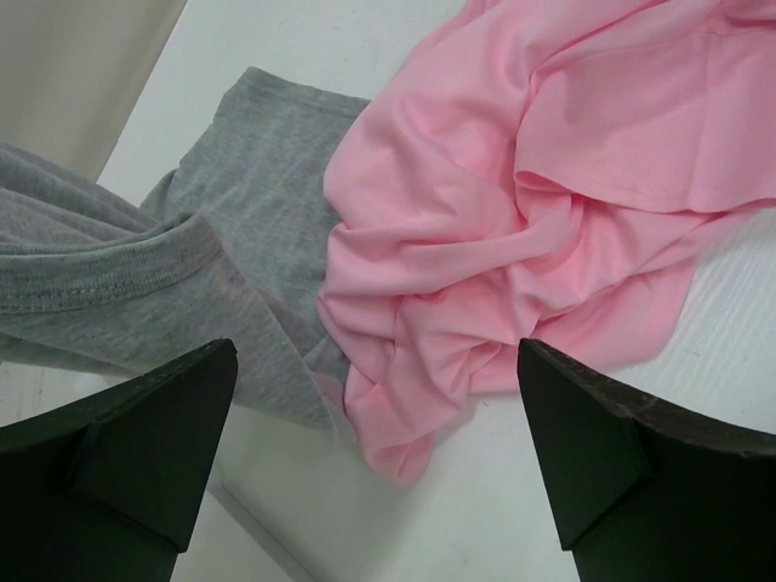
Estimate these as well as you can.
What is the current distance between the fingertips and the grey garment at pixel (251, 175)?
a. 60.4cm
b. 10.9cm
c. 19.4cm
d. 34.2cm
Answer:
d
